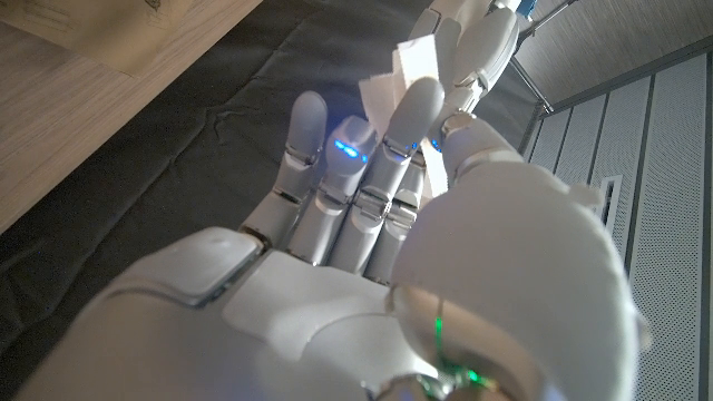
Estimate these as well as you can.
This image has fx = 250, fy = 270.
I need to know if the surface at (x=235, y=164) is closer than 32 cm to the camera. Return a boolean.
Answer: false
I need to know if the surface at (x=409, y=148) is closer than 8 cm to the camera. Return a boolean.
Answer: false
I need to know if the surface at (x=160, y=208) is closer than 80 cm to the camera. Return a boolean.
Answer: true
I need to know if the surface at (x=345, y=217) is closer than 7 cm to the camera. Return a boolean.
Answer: false
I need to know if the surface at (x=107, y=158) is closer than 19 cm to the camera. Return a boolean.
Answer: false
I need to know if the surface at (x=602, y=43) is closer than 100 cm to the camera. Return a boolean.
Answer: false
